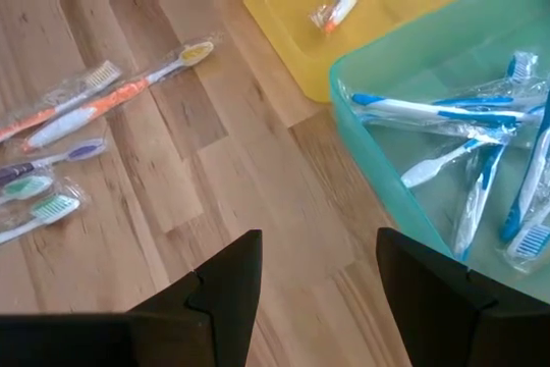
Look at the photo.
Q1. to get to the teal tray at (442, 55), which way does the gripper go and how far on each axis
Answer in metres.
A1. You'd move 0.114 m right, 0.059 m up and 0.200 m forward.

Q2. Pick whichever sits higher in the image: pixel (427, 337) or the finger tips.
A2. In the image, the finger tips appear higher than pixel (427, 337).

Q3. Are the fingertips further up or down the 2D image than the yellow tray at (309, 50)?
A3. In the 2D image, the fingertips appear further down.

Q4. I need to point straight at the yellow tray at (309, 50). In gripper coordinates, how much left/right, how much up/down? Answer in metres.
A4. To line the gripper up with the yellow tray at (309, 50) in its own frame, it should move 0.002 m right and 0.063 m up.

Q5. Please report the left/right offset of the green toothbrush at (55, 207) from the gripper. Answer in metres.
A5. It's 0.193 m left.

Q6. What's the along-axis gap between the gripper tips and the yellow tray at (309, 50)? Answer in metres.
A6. Around 0.220 m to go.

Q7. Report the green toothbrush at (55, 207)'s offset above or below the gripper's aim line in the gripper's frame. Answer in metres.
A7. The TCP, moving up or down in the gripper's frame to center on the green toothbrush at (55, 207), needs to go 0.049 m down.

